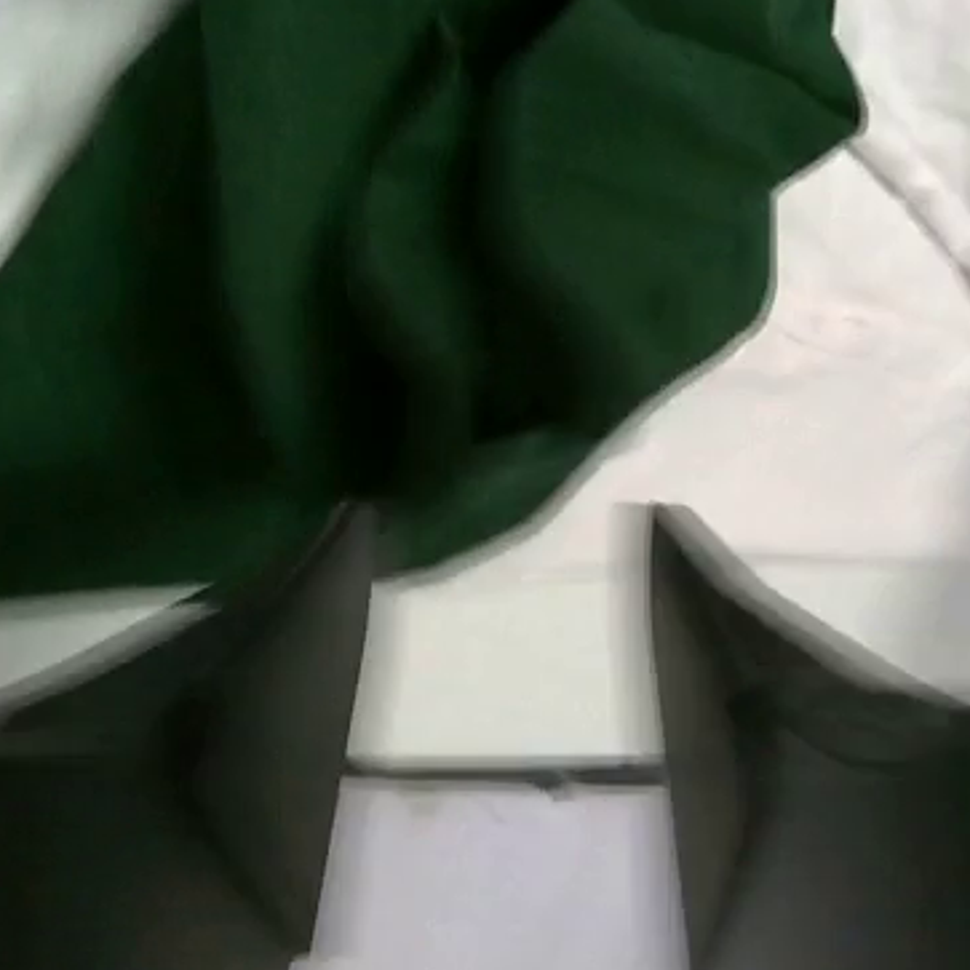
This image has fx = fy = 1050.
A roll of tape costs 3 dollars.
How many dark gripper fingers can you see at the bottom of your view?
There are two dark gripper fingers in view.
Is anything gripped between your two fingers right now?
No, nothing is gripped between them.
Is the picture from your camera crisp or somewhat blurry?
Somewhat blurry, with soft detail.
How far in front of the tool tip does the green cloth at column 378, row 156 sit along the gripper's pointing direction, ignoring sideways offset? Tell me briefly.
4.5 inches in the pointing direction.
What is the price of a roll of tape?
3 dollars.
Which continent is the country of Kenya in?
Kenya is in Africa.
